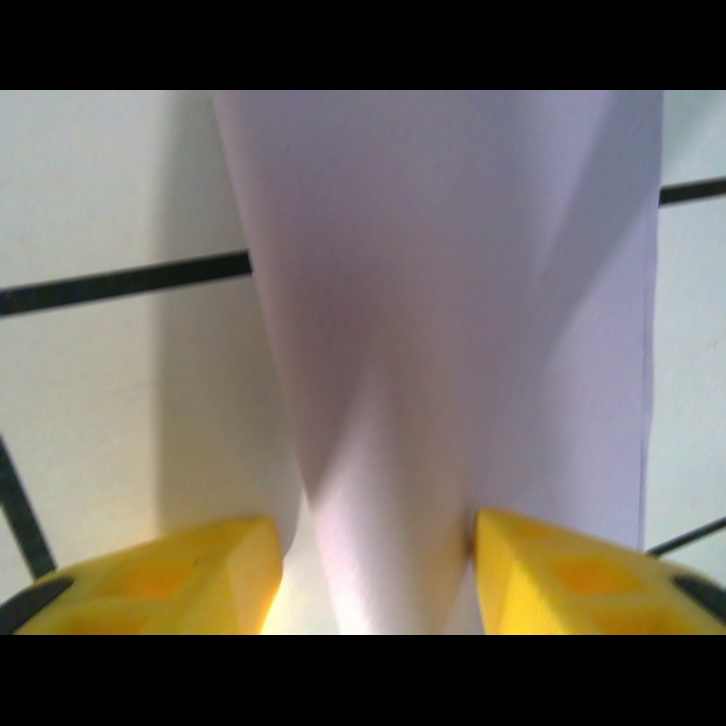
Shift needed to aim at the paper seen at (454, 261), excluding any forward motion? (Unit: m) right: 0.016 metres, up: 0.053 metres
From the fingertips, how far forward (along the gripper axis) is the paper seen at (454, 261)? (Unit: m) 0.015 metres
